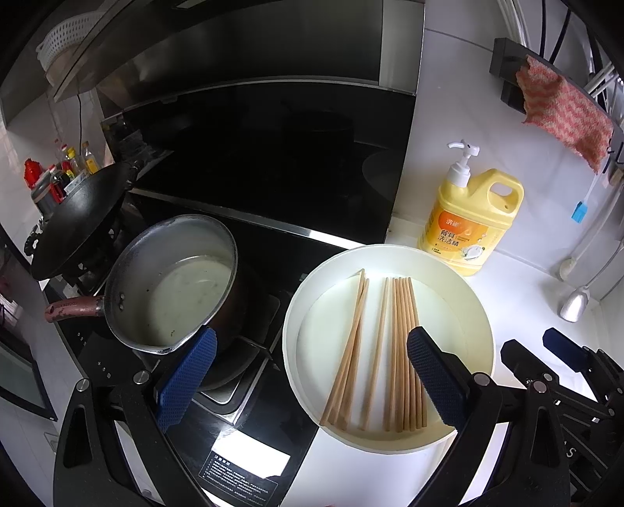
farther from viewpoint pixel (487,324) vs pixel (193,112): pixel (193,112)
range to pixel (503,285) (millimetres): 388
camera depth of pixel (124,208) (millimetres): 589
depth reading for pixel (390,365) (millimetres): 290
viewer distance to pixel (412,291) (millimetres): 358
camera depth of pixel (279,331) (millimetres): 340
